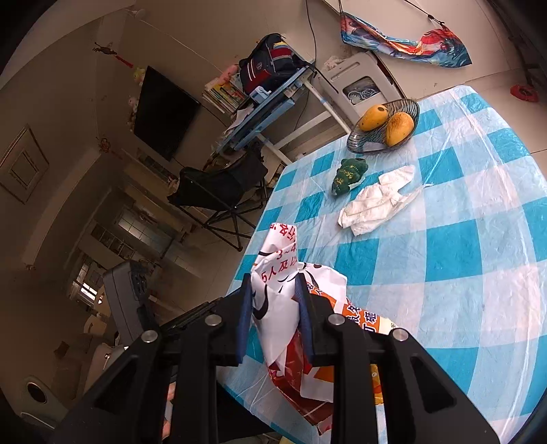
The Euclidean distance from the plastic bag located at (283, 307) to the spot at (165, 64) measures 2068 millimetres.
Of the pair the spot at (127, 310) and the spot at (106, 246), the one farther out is the spot at (106, 246).
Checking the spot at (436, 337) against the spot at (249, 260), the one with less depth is the spot at (436, 337).
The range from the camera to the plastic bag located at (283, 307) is 101 millimetres.
